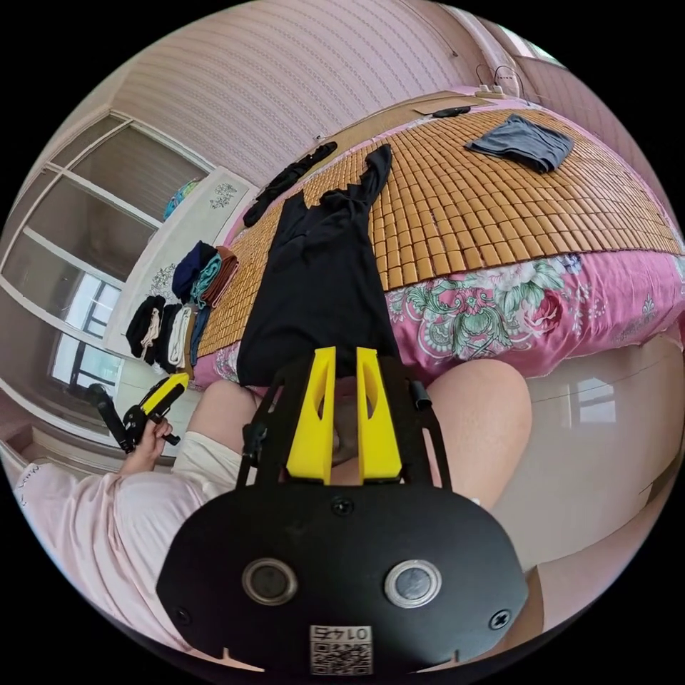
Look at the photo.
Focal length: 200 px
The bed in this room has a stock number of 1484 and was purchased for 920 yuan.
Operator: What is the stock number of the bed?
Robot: The stock number of the bed is 1484.
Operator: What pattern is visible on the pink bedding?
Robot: A floral pattern
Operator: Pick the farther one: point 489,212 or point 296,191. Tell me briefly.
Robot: That would be point 296,191.
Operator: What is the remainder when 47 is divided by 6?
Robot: The remainder is 5
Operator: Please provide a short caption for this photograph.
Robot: Sorting clothes on a bed
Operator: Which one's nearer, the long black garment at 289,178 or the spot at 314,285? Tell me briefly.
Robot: The closer one is the spot at 314,285.
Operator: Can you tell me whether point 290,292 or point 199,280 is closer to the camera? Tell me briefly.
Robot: That would be point 290,292.
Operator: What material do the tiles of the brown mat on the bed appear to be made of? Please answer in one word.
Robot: Bamboo
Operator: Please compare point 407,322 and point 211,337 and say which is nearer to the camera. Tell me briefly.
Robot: The closer one is point 407,322.
